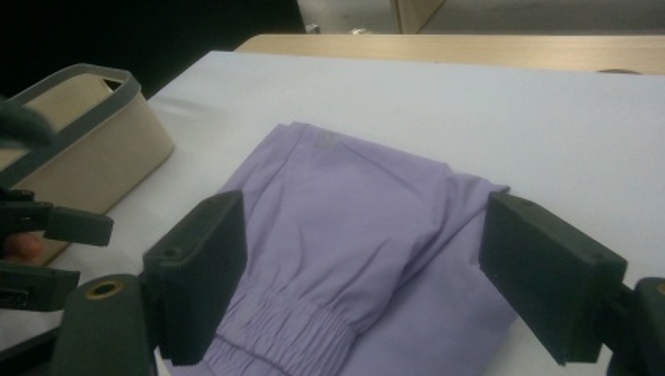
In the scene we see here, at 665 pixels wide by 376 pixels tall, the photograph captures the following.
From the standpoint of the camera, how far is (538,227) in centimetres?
7.5

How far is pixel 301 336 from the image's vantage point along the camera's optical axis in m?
0.173

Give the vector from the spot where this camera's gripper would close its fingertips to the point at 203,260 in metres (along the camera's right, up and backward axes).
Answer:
(-0.035, -0.009, 0.042)

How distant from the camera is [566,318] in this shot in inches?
2.70

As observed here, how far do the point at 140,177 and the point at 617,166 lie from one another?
0.416 metres

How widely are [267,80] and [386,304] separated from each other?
35.1 centimetres

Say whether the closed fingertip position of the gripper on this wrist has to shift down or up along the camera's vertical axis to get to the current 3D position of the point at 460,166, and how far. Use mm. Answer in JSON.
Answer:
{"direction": "up", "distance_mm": 22}

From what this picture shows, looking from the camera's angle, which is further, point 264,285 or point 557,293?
point 264,285

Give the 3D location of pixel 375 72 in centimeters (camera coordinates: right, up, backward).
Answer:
(4.9, 12.9, -38.1)

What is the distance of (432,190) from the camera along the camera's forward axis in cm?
22.6

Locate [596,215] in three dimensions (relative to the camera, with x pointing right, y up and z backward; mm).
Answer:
(158, -16, -202)

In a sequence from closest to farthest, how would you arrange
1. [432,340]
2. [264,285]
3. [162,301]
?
[162,301] < [432,340] < [264,285]

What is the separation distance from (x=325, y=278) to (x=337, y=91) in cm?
24.2

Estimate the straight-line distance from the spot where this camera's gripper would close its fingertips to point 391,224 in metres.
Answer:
0.112

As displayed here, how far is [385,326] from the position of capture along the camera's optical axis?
0.594 ft

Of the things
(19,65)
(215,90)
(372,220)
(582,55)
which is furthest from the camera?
(19,65)

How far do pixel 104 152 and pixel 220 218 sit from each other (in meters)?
0.314

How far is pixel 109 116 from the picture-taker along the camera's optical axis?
0.317 metres

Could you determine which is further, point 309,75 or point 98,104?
point 309,75

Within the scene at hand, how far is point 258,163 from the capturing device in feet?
0.989

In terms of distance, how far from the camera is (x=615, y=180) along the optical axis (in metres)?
0.213

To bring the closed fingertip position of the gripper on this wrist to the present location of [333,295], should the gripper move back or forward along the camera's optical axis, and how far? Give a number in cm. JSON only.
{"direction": "forward", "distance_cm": 7.1}

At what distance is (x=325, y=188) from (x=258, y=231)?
6.3 centimetres

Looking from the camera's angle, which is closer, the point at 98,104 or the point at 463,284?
the point at 463,284

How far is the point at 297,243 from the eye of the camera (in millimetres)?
230

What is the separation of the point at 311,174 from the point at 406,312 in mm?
144

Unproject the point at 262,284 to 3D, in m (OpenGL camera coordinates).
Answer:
(-0.042, -0.059, -0.208)
